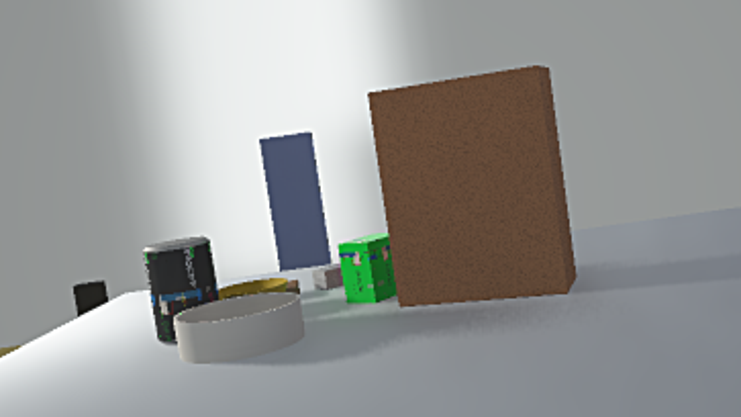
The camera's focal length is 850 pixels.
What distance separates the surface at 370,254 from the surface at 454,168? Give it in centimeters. 15.9 cm
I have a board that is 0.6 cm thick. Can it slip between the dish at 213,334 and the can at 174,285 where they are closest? yes
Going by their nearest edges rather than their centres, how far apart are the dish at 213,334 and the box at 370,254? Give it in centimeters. 10.9 cm
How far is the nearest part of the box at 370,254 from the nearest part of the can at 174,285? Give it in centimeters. 14.8 cm
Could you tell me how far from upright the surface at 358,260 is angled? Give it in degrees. 1°
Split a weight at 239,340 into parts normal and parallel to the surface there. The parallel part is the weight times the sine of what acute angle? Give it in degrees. 89°
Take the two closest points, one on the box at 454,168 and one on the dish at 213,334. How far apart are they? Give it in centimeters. 11.5 cm
